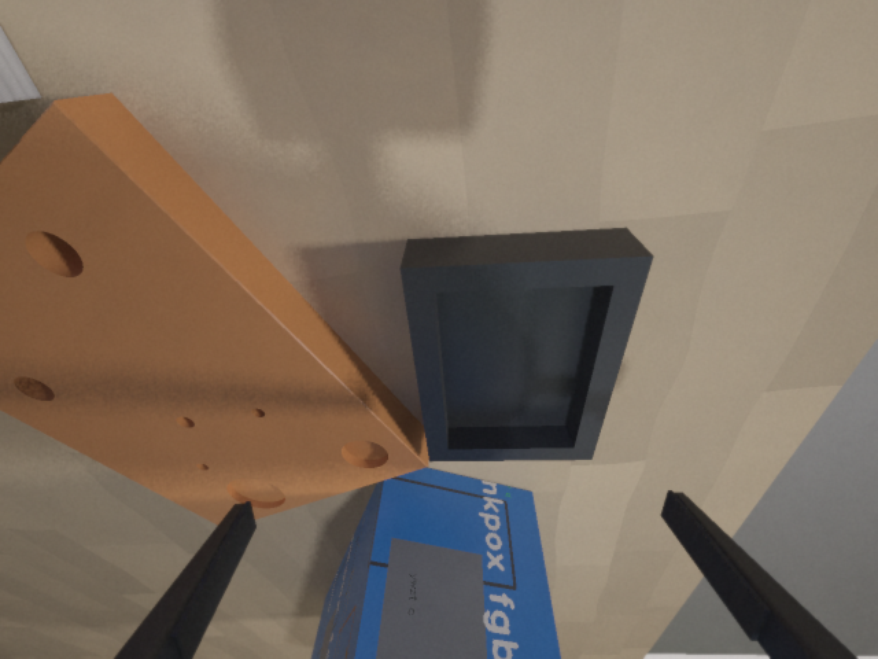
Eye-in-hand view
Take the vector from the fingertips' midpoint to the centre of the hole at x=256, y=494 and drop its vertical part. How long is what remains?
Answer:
About 12.9 cm.
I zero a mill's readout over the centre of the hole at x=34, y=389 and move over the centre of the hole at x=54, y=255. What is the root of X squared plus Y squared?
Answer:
About 7.4 cm.
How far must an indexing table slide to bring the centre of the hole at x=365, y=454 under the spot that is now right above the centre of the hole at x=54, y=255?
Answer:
About 12.4 cm.
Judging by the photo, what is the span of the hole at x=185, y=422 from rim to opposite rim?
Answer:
About 0.7 cm.
